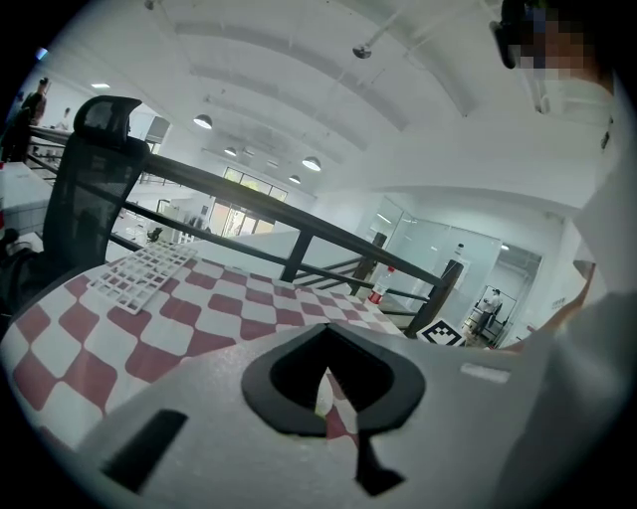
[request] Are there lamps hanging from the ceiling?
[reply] Yes, there are several.
[request] What is the distance between the camera and point [289, 297]? Answer in a sentence.
[reply] Seen from the camera, point [289, 297] lies at a depth of 52.1 cm.
[request] Is the spot at [214, 313] more distant from the camera than 50 cm?
[reply] No
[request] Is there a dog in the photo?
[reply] No, there is no dog in view.
[request] Which of these two is further from the camera: point [307, 238], point [295, 138]? Answer in a sentence.
[reply] As for point [307, 238] and point [295, 138], the farther away is point [295, 138].
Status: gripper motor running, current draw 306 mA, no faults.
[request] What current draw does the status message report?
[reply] 306 mA
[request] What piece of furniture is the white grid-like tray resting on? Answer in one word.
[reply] Table
